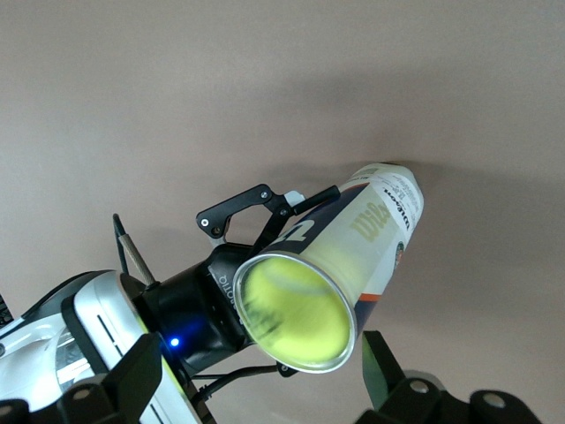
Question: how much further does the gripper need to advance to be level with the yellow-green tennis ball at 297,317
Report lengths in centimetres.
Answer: Looks like 3.4 centimetres.

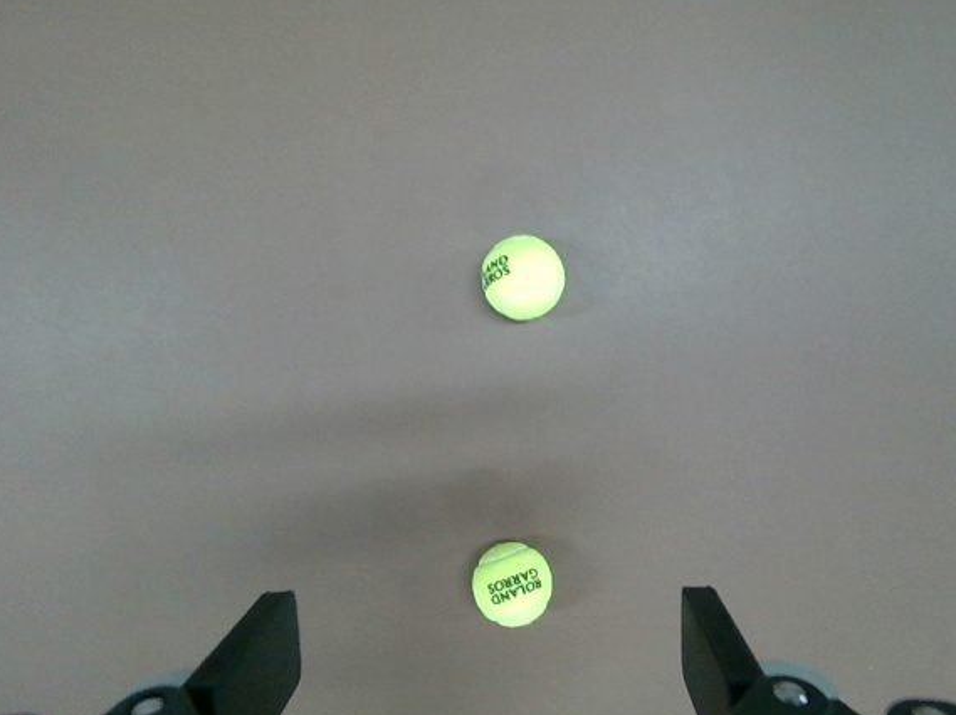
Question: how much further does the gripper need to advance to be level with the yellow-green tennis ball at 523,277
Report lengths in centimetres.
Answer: Looks like 35.0 centimetres.

